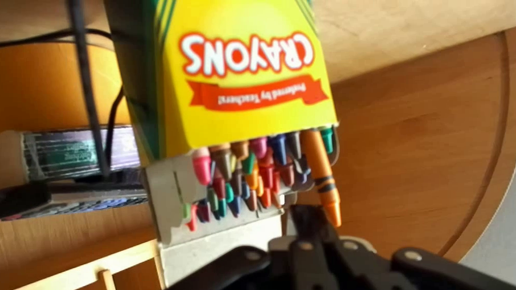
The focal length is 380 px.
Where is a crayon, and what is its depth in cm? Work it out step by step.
Position in the image: (201, 159)
Edges: (200, 148), (203, 184)
Size in the image = sqrt((203 - 200)**2 + (184 - 148)**2) = 36 px
Actual size ~ 1.3 cm
Depth = focal length * actual size / size in the image = 380 * 1.3 / 36 = 13.7 cm
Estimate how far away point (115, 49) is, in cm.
17.1
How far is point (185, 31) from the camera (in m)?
0.132
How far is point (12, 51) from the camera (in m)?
0.198
